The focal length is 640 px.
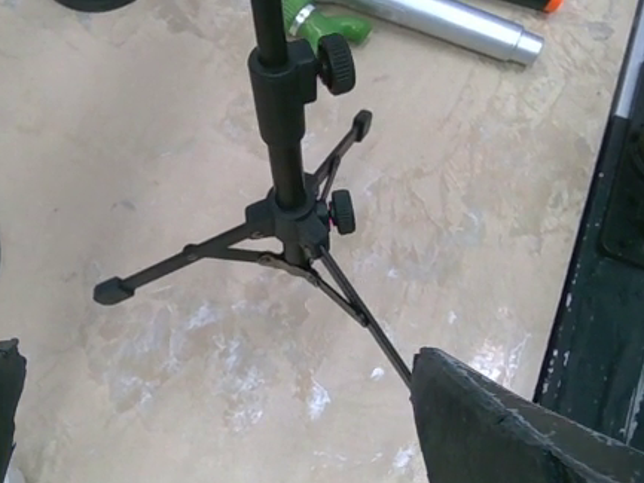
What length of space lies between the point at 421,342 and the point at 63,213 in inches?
11.41

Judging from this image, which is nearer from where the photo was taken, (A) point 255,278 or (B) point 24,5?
(A) point 255,278

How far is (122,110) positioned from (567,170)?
369 millimetres

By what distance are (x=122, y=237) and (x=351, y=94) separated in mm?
226

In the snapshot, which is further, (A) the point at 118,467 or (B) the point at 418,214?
(B) the point at 418,214

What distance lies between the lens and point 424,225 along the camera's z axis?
0.511 meters

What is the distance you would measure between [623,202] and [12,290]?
474mm

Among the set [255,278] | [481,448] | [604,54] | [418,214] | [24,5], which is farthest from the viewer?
[604,54]

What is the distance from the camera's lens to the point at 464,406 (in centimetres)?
11.4

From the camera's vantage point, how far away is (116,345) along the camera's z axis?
0.447m

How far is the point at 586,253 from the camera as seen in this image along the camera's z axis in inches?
20.19

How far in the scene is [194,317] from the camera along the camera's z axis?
1.516 ft

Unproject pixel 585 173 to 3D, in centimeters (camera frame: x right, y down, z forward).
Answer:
(21.2, -5.5, 54.5)

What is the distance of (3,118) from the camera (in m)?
0.506

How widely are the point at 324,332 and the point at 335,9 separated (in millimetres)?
290

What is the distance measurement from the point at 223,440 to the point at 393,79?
0.329 meters

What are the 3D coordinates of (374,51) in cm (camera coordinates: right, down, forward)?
(4.3, -16.6, 56.9)

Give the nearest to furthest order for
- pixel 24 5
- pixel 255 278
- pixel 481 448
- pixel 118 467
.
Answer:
1. pixel 481 448
2. pixel 118 467
3. pixel 255 278
4. pixel 24 5

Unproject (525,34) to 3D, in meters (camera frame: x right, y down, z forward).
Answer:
(0.168, -0.172, 0.557)

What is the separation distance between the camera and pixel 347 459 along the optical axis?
0.438 metres

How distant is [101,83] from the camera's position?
528 millimetres

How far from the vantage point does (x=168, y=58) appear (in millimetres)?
544

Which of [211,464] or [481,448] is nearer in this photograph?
[481,448]
